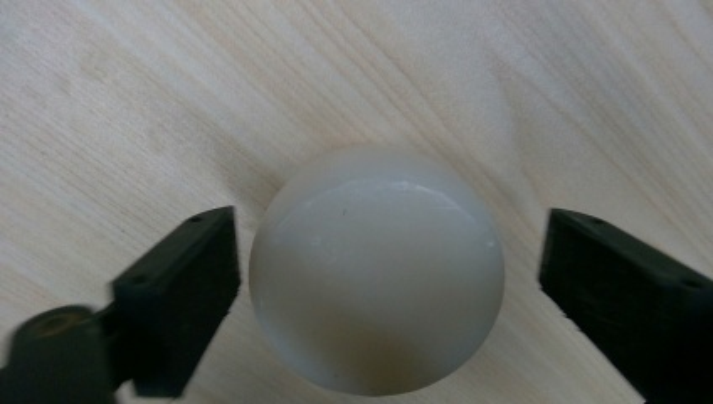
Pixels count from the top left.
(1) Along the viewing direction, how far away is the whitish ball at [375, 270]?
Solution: 0.080 meters
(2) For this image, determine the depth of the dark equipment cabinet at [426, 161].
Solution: There isn't a dark equipment cabinet in this view.
